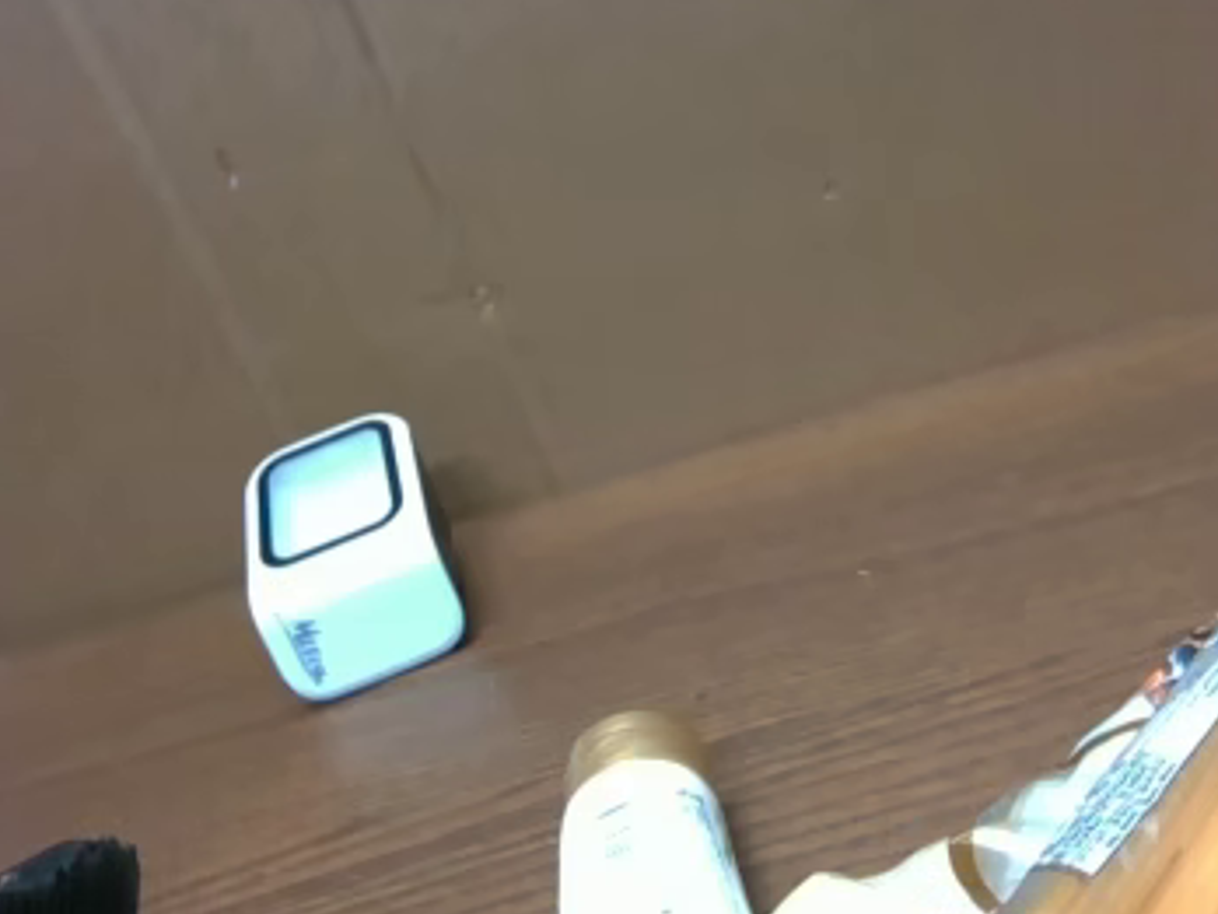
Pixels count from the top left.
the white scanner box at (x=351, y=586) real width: 9.2 centimeters
